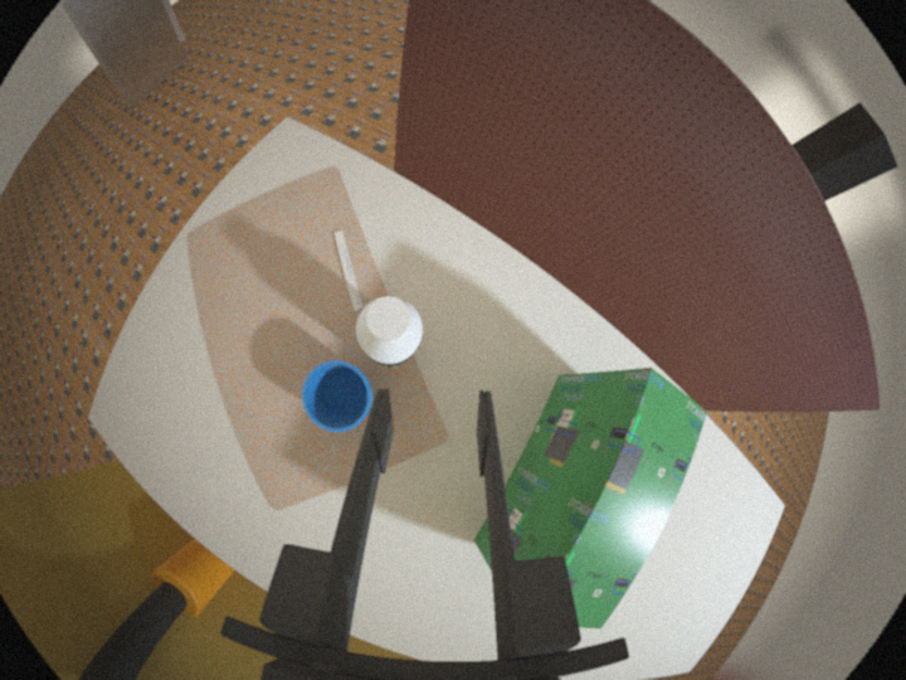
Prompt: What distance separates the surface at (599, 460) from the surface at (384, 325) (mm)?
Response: approximately 200 millimetres

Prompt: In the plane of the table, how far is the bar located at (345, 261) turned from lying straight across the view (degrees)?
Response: approximately 71 deg

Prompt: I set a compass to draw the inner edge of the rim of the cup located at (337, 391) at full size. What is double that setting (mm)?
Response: approximately 60 millimetres

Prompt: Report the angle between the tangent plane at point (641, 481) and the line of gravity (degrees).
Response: approximately 90 deg

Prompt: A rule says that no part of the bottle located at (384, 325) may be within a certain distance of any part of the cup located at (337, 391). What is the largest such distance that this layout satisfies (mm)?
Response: approximately 15 millimetres

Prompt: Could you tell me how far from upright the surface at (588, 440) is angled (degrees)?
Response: approximately 0 deg

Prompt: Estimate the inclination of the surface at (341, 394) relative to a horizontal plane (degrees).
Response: approximately 0 deg

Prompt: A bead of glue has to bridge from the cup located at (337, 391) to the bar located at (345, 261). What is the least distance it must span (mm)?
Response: approximately 64 millimetres

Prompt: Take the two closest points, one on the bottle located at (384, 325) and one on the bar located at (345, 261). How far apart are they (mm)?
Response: approximately 23 millimetres

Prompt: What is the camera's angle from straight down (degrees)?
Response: approximately 13 deg

